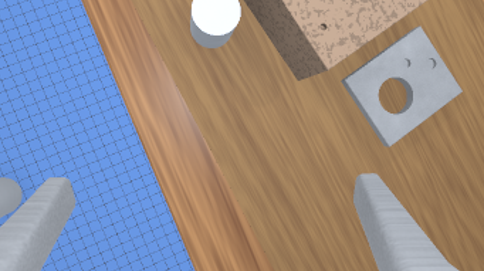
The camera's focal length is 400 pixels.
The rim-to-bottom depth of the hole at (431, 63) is 0.3 cm.
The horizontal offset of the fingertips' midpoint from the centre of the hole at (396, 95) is 18.1 cm.
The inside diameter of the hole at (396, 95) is 3.3 cm.
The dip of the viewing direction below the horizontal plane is 81 deg.
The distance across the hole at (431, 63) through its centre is 1.0 cm.
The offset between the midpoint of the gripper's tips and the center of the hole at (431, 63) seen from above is 22.3 cm.
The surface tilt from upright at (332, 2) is 90 deg.
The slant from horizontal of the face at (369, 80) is 0 deg.
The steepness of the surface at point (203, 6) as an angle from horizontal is 0 deg.
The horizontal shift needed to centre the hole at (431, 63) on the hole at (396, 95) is 4.5 cm.
